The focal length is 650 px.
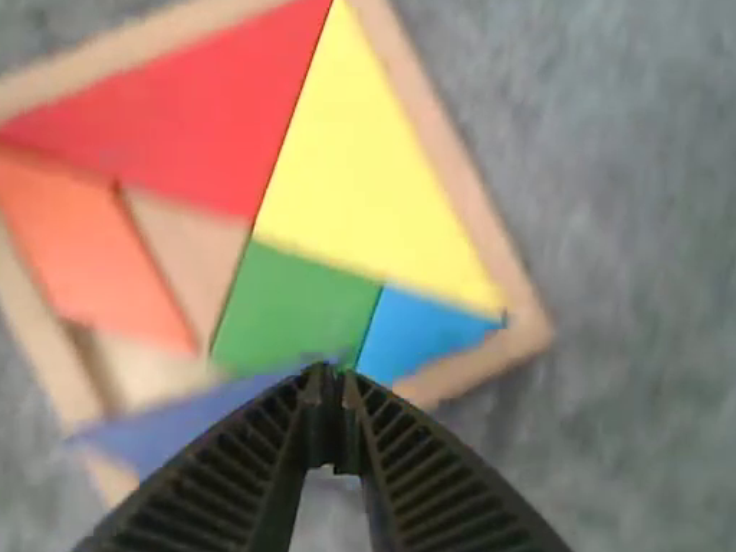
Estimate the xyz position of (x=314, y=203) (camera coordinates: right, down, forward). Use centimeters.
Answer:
(-1.4, -1.9, 16.8)

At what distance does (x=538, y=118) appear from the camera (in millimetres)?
185

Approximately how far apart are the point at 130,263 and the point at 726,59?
0.577 feet

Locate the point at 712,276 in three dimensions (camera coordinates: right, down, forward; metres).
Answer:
(0.098, 0.000, 0.188)

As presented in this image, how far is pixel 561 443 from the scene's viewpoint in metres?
0.183

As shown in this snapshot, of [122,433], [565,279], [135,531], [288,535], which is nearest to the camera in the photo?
[135,531]

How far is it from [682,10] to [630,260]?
74mm

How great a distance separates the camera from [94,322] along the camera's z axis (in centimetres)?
16.3

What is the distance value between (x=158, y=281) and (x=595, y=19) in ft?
0.462

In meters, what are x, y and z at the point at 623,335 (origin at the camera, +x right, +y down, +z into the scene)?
(0.072, 0.017, 0.185)

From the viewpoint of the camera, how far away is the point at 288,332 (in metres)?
0.167

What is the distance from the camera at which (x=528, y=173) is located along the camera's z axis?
18.4 cm

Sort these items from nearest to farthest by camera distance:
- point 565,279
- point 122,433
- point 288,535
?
1. point 288,535
2. point 122,433
3. point 565,279

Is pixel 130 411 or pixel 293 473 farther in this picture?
pixel 130 411

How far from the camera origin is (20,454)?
0.169 m

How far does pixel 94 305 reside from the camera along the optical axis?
0.163 meters

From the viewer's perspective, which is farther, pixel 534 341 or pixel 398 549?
pixel 534 341

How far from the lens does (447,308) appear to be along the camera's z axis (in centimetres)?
17.3

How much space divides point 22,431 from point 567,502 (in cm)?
14.7

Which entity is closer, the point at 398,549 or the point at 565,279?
the point at 398,549

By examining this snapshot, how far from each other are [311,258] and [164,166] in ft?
0.143

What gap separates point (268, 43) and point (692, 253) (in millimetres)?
131

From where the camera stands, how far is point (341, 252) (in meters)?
0.168
